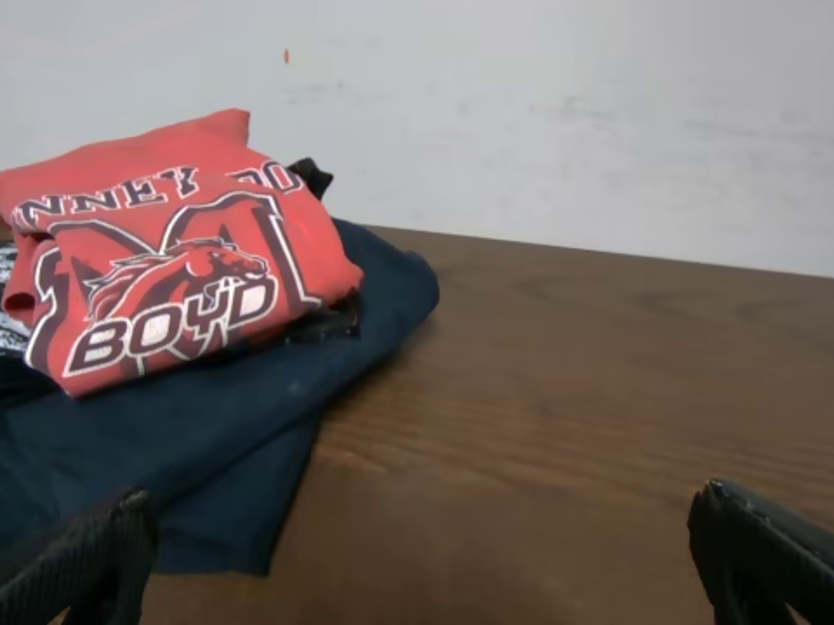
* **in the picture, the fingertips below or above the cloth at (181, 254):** Below.
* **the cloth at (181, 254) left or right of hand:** Left.
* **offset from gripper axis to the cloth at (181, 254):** 120 millimetres left and 24 millimetres down.
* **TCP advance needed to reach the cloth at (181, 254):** 192 millimetres.
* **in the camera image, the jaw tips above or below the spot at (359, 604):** Above.
